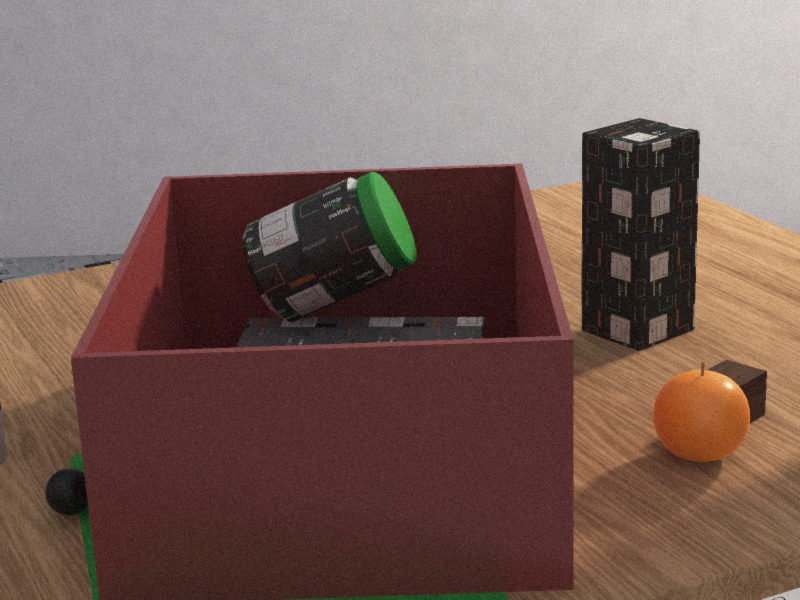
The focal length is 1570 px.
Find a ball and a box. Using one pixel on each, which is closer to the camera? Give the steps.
Ball: pixel (67, 491), depth ≈ 109.5 cm
Box: pixel (639, 231), depth ≈ 132.6 cm
Comparison: 109.5 < 132.6
Answer: ball
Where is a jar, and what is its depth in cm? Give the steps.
Position in the image: (328, 246)
Edges: (253, 281), (403, 213)
Span in pixels = sqrt((403 - 253)^2 + (281 - 213)^2) = 165 px
Actual span ≈ 13.2 cm
Distance = focal length * actual span / span in pixels = 1570 * 13.2 / 165 = 125.6 cm
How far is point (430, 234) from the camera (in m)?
1.324
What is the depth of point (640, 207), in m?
1.318
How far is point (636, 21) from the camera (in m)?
3.689
